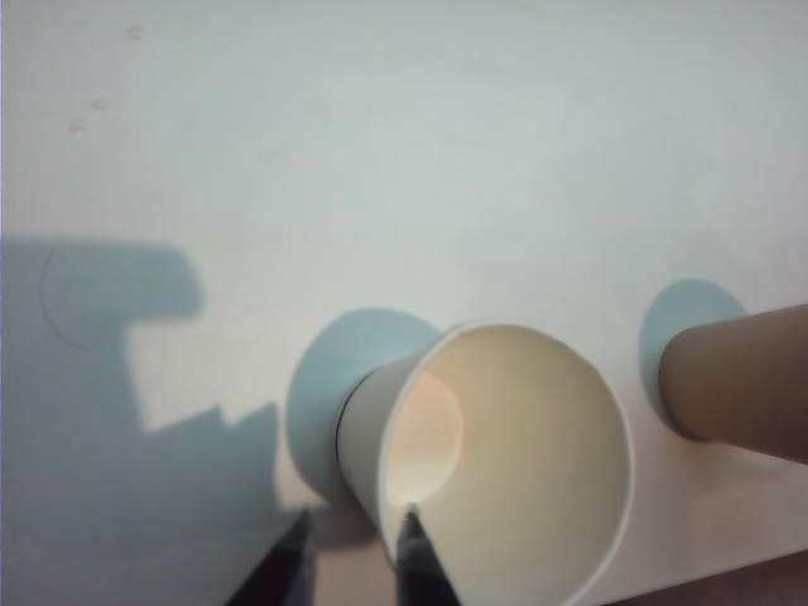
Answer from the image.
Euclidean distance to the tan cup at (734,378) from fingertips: 18.5cm
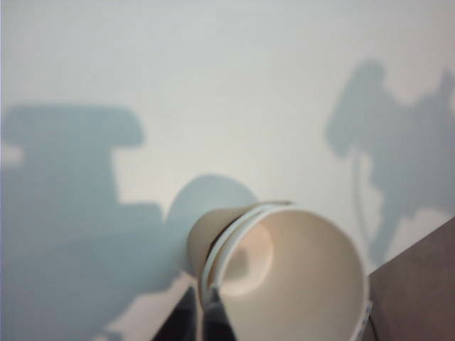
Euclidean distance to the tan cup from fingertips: 12.1cm
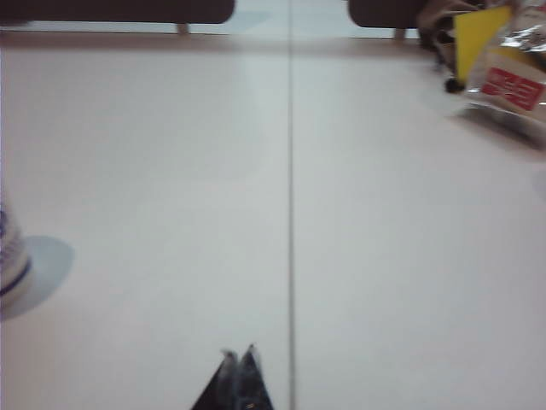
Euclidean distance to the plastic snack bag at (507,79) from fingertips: 44.7cm
